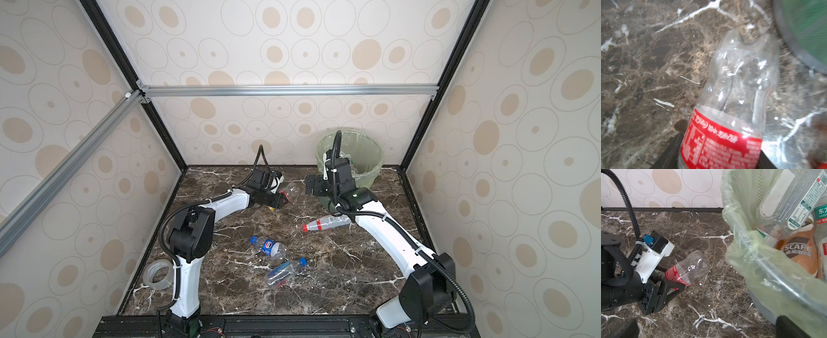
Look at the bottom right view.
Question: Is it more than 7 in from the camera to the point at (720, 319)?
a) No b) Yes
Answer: b)

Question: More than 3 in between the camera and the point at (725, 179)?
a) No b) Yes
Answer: b)

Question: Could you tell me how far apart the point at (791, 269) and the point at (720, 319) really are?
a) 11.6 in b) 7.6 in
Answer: a)

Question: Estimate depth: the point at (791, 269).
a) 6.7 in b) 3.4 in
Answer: b)

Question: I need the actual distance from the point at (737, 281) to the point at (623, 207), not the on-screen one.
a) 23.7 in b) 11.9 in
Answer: a)

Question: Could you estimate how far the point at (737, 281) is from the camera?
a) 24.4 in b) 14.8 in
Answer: b)

